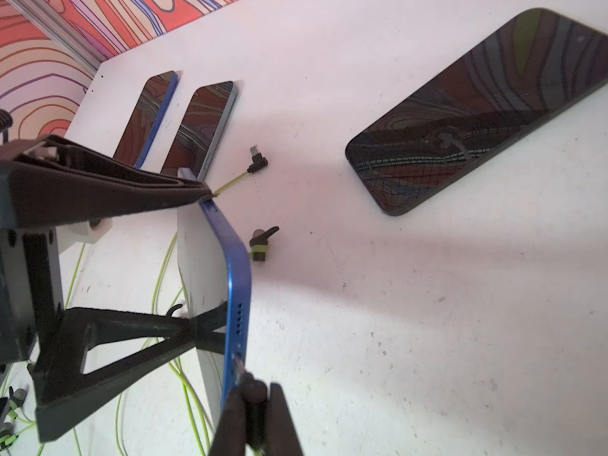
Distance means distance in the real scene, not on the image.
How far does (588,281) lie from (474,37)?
0.582ft

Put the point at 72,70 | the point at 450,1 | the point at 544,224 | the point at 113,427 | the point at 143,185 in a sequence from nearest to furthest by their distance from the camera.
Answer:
the point at 143,185, the point at 544,224, the point at 113,427, the point at 450,1, the point at 72,70

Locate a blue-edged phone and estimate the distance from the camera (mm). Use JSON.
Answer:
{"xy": [236, 276], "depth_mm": 109}

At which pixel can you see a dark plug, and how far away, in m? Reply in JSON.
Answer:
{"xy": [251, 382], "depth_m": 0.091}

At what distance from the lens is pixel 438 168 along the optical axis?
223 mm

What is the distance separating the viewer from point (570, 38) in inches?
8.66

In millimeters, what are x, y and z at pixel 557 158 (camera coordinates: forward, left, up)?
(203, -140, 37)

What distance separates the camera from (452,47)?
0.864ft

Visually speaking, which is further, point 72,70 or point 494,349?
point 72,70

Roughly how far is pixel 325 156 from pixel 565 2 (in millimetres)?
181

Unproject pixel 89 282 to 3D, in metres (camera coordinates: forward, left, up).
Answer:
(0.350, 0.255, -0.061)

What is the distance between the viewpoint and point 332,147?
10.79 inches

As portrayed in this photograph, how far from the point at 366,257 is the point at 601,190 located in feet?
0.40

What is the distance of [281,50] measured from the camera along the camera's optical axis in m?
0.36

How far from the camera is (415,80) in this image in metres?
0.27

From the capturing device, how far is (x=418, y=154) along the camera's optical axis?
233mm

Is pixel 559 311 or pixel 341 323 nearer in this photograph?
pixel 559 311

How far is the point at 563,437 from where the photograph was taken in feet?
0.52

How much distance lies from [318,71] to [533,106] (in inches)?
7.01
